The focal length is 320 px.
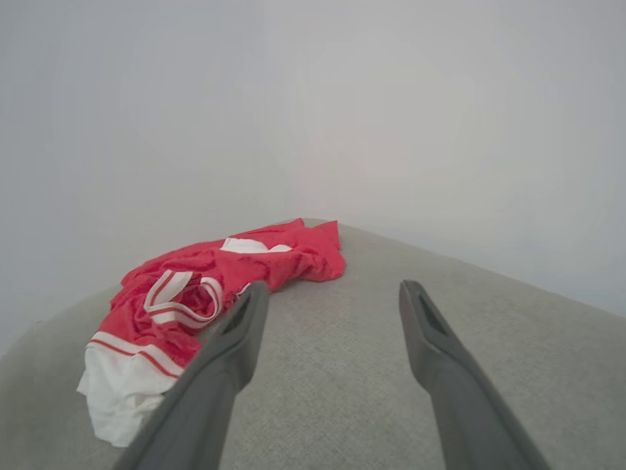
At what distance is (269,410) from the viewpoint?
241mm

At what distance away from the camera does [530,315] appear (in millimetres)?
311

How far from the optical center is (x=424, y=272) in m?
0.39

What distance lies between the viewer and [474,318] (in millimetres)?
310

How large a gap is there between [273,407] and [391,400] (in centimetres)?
8.9

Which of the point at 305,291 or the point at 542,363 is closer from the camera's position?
the point at 542,363

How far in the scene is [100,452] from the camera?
0.770ft

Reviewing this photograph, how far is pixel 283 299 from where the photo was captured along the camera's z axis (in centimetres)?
36.2

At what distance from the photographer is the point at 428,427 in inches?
8.40

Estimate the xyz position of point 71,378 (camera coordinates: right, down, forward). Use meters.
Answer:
(-0.227, 0.135, 0.301)

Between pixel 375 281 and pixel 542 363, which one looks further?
pixel 375 281

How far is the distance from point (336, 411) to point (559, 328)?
0.747 feet

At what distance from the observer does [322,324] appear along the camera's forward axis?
1.044ft

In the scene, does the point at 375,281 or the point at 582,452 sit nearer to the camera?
the point at 582,452

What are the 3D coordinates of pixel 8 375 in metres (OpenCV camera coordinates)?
(-0.307, 0.141, 0.319)

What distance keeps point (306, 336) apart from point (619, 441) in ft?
0.78

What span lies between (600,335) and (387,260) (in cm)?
23.0

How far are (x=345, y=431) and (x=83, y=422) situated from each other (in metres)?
0.21

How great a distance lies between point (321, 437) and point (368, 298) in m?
0.16

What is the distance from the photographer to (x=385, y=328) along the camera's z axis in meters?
0.30

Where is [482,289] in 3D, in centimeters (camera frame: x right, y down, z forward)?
(19.2, 6.2, 35.4)
